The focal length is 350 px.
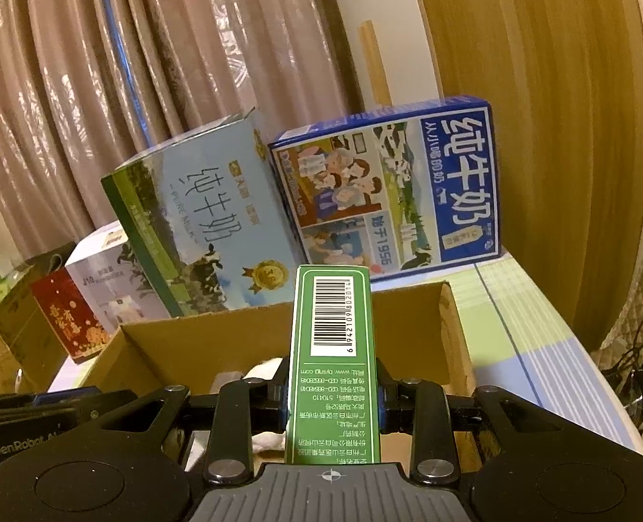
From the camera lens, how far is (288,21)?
1093mm

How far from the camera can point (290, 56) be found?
116.6 centimetres

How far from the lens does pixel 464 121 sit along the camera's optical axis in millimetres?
390

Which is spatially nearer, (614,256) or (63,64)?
(614,256)

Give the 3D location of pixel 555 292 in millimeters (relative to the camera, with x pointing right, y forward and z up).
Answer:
(510, 657, -63)

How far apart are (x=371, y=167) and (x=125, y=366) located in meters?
0.372

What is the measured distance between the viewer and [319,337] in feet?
0.366

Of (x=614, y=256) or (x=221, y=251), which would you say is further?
(x=614, y=256)

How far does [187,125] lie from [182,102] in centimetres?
9.8

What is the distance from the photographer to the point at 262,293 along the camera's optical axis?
482 mm

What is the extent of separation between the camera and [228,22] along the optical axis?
3.375ft

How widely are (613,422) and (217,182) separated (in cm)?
49.3

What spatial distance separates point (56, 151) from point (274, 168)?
4.495 ft

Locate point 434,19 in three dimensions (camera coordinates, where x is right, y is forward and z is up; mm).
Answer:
(160, 412, 355)

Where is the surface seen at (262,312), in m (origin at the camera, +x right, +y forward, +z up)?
(-0.051, 0.303, -0.044)

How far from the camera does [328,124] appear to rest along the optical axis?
44.1cm

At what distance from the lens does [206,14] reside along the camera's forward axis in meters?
1.029

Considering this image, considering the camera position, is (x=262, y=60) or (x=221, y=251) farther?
(x=262, y=60)

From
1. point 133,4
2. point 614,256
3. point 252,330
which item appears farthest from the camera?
point 133,4

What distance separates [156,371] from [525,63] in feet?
2.260

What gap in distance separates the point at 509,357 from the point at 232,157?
0.378m

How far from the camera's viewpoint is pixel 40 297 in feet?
1.508

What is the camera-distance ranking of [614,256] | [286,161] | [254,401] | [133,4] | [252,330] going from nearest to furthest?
[254,401]
[252,330]
[286,161]
[614,256]
[133,4]
